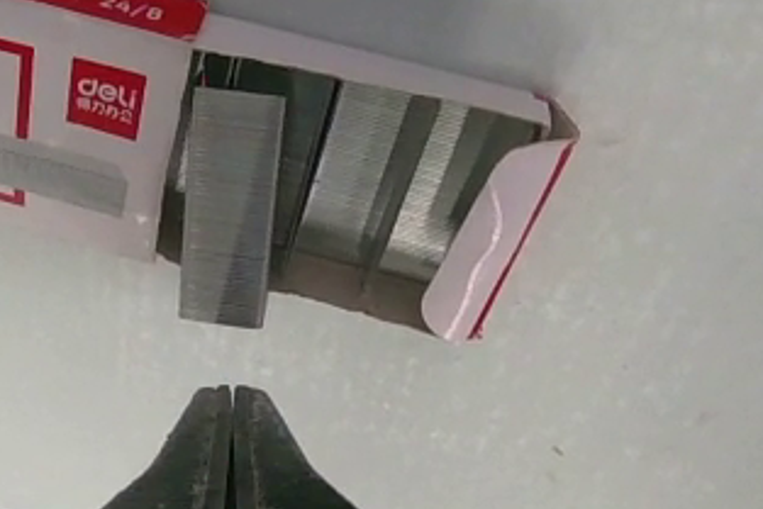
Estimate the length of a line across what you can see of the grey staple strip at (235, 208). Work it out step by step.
Real span ≈ 1.3 cm
Edges: (185, 204), (275, 212)
Span in pixels = √((275 - 185)² + (212 - 204)²) = 90 px
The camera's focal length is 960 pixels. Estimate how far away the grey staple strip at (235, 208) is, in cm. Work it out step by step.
Distance = focal length · real span / span in pixels = 960 · 1.3 / 90 = 13.9 cm
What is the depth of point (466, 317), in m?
0.143
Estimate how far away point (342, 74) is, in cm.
12.3
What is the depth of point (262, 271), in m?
0.144
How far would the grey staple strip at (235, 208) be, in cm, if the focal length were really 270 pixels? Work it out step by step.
Distance = focal length · real span / span in pixels = 270 · 1.3 / 90 = 3.9 cm
